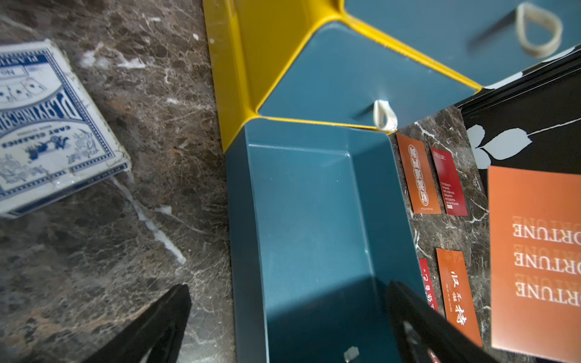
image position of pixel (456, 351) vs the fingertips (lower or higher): lower
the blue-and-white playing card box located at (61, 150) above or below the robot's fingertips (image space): above
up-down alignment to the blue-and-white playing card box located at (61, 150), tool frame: 44 millimetres up
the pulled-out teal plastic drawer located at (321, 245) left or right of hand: right
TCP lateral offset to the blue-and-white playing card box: 139 millimetres to the left
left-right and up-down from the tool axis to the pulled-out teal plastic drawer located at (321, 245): 40 millimetres to the right, 75 millimetres down
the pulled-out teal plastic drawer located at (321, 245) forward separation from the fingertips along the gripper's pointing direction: 104 millimetres
